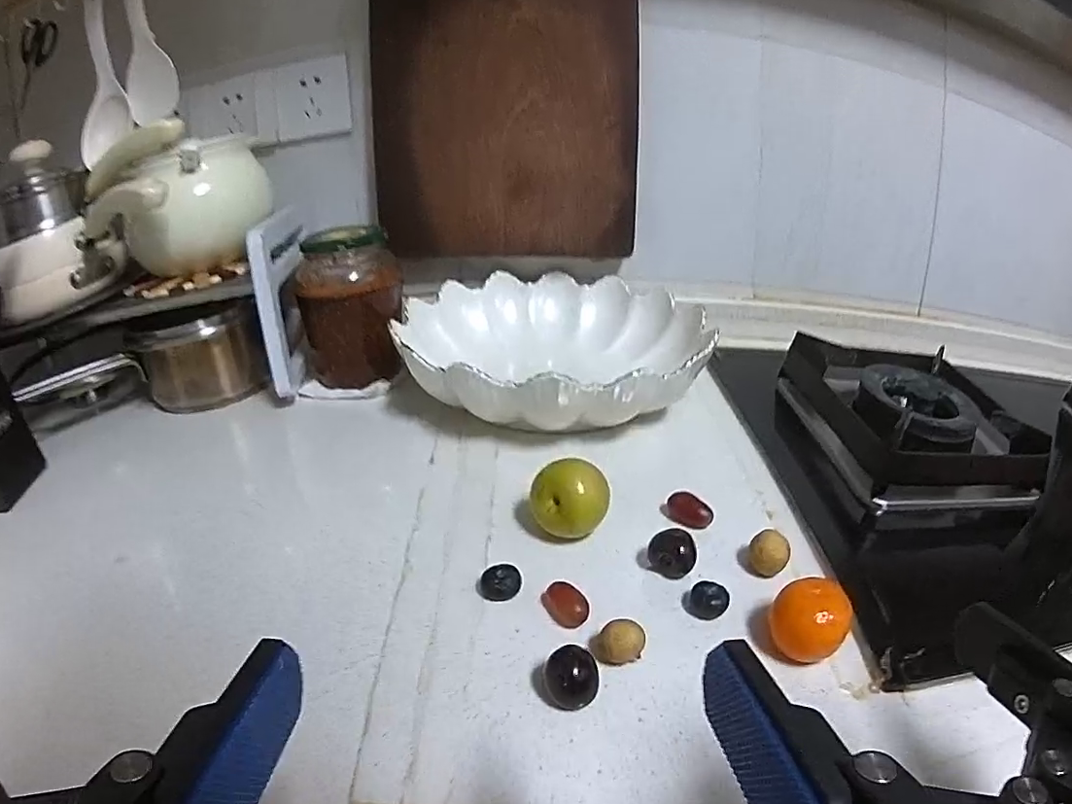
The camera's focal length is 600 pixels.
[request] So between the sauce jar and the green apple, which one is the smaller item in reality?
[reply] The green apple.
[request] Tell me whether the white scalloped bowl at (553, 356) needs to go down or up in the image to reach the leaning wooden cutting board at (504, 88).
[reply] Up.
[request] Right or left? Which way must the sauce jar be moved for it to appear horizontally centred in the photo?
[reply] Right.
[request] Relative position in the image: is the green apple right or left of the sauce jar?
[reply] Right.
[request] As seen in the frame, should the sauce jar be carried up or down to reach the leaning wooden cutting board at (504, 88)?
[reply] Up.
